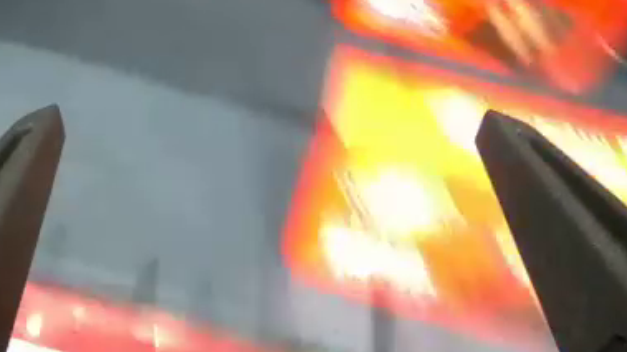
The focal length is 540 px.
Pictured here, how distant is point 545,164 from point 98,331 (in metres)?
0.204

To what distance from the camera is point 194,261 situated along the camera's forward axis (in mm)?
264

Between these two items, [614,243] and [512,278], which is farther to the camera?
[512,278]

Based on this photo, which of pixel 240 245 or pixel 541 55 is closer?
pixel 240 245

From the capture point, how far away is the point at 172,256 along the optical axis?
10.36 inches

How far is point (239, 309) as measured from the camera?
256 mm

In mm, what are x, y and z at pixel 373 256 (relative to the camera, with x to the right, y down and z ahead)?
(25, 35, 247)

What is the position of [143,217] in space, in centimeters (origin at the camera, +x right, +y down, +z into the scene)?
(-8.9, 2.2, 27.2)

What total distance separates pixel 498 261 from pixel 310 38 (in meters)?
0.217

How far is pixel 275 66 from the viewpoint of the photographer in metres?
0.364

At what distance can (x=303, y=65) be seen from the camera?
1.219 ft

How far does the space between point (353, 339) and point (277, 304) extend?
0.125 feet

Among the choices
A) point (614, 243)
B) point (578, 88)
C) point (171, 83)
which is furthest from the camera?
point (578, 88)

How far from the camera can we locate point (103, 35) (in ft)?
1.135

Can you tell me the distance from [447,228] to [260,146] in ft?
0.431

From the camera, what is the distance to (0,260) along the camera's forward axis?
0.275ft

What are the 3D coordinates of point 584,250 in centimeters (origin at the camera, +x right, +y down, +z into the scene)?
(4.3, 1.2, 9.5)

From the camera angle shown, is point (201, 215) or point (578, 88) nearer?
point (201, 215)

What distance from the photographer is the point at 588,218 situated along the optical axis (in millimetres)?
99

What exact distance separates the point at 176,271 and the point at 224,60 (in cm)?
15.9

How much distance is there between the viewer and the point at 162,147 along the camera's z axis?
30.2 centimetres

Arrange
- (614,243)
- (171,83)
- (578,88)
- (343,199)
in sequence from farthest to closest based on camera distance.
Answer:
(578,88) → (171,83) → (343,199) → (614,243)
